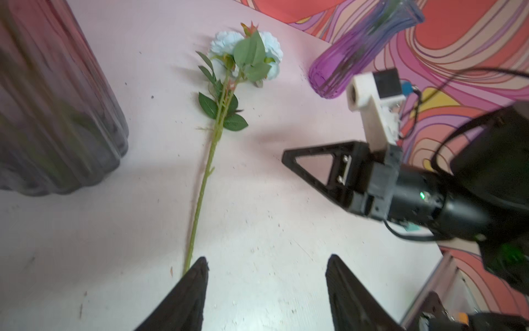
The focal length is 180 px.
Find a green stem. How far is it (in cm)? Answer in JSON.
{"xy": [226, 97], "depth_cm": 29.3}
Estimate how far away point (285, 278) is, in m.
0.255
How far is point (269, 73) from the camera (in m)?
0.340
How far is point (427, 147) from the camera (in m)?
0.572
